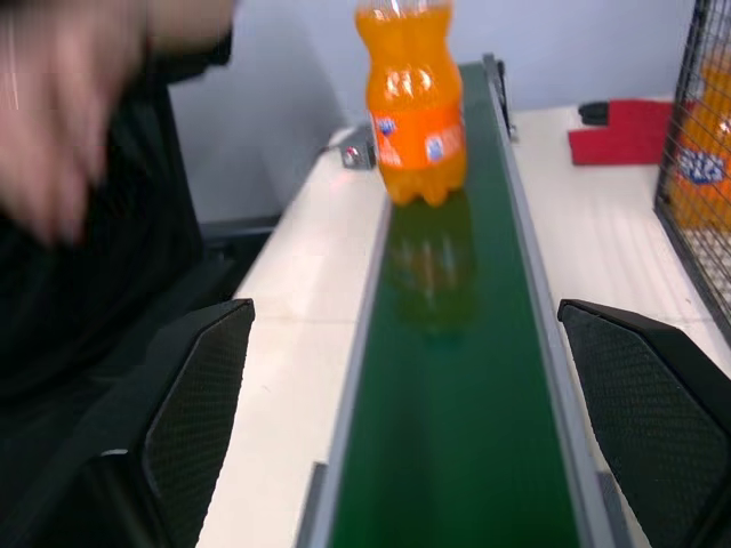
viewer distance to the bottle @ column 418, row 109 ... 28.1 centimetres
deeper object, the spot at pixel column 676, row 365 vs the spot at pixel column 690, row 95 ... the spot at pixel column 690, row 95
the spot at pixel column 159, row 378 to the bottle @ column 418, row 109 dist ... 25.5 centimetres
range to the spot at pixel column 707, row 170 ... 30.7 centimetres
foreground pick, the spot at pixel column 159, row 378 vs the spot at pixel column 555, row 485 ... the spot at pixel column 159, row 378
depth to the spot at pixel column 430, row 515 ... 14.5 centimetres
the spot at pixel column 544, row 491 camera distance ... 14.3 centimetres
